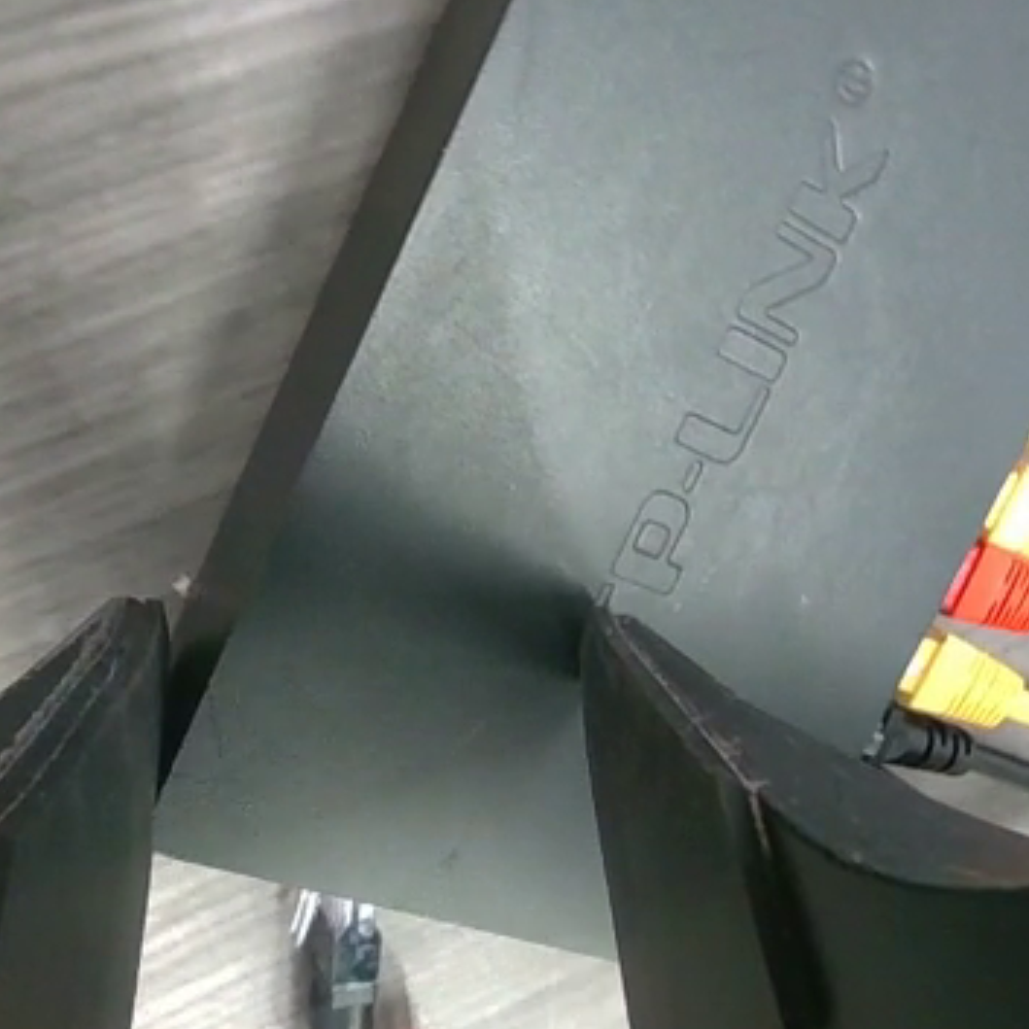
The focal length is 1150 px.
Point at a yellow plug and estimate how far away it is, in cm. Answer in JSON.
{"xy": [951, 680], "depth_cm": 18.4}
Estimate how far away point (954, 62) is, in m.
0.143
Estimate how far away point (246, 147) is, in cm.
14.5
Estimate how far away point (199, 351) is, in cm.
15.1
